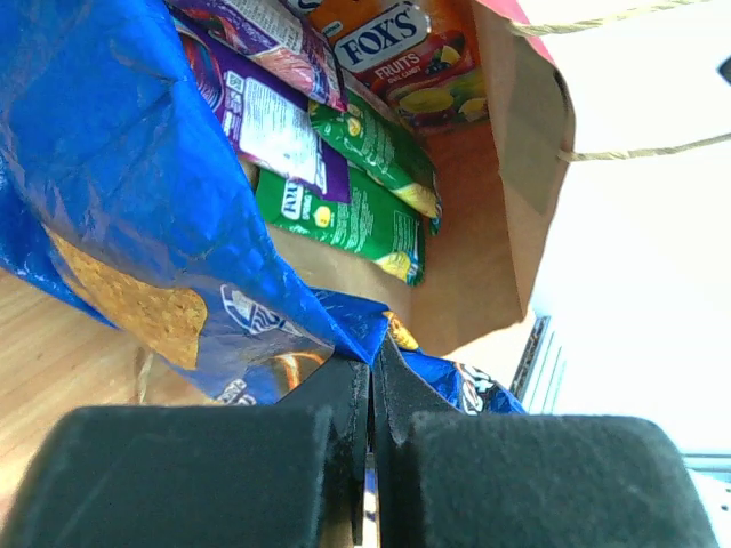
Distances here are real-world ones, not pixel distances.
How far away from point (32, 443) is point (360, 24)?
332mm

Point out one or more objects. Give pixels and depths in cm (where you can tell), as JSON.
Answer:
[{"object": "blue chip bag", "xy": [138, 195]}, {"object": "purple packet", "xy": [273, 121], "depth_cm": 29.3}]

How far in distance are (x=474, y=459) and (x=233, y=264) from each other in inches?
3.21

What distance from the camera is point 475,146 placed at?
407mm

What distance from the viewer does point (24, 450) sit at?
189mm

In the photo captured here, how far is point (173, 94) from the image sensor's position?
0.090 m

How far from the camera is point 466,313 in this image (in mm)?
329

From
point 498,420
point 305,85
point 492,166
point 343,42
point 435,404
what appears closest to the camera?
point 498,420

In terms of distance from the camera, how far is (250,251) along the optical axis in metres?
0.100

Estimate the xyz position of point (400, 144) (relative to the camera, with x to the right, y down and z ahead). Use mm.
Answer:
(23, -111, 369)

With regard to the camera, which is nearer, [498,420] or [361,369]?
[498,420]

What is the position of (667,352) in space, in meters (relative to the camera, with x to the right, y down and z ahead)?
(0.429, 0.108, 0.641)

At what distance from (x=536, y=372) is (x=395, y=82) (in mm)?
422

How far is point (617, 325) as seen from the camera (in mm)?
658

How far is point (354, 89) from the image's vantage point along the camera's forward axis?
1.147ft

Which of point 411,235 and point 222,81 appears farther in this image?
point 411,235

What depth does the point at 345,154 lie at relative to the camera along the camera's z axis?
0.326m

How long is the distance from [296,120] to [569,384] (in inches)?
23.14
